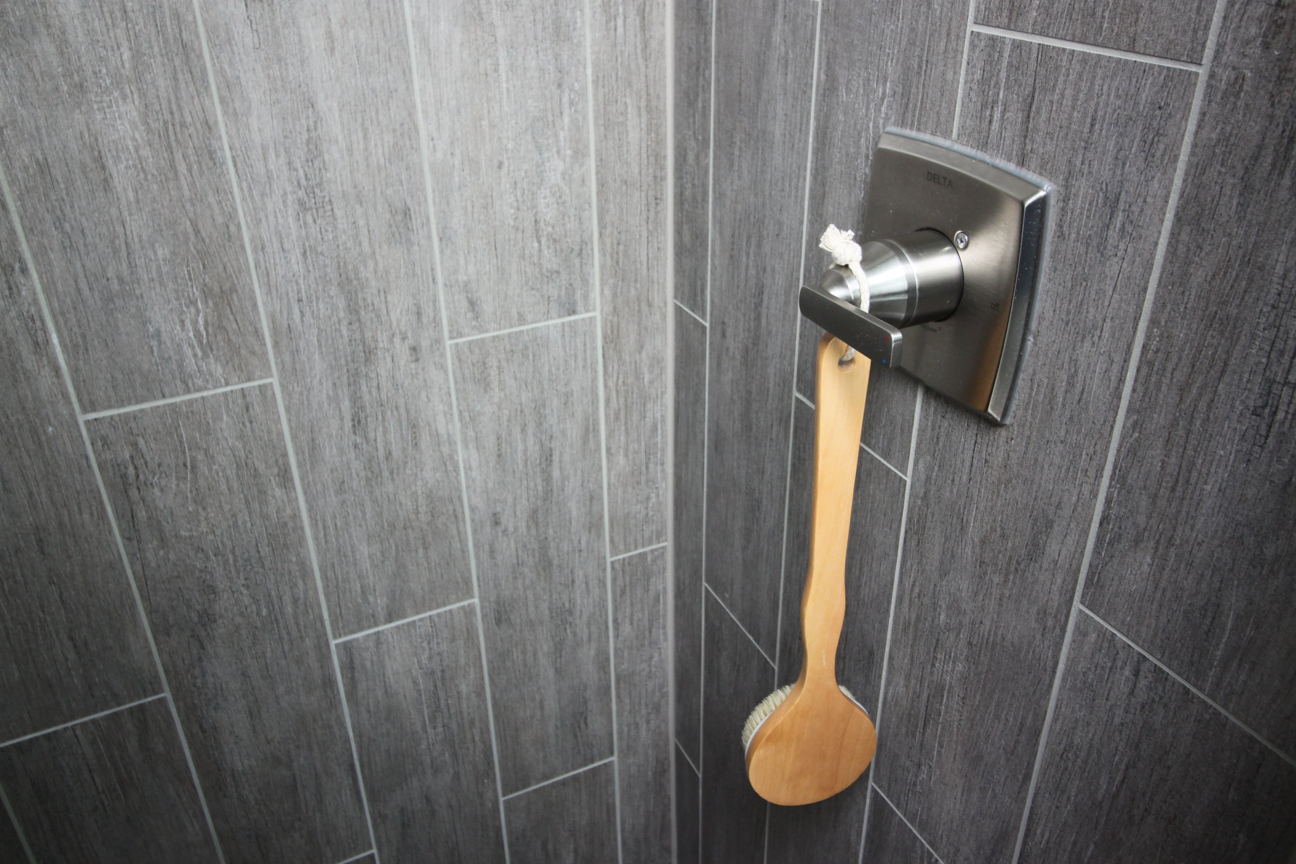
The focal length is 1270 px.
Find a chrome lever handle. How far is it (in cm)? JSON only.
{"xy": [853, 325], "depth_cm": 72.4}
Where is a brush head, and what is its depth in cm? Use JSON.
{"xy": [773, 706], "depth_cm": 92.2}
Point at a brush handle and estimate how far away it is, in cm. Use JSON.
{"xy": [832, 505], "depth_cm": 83.6}
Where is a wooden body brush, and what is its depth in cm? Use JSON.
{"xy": [817, 707], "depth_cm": 90.9}
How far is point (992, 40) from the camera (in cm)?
72.1
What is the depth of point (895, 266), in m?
0.762
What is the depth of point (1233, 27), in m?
0.608
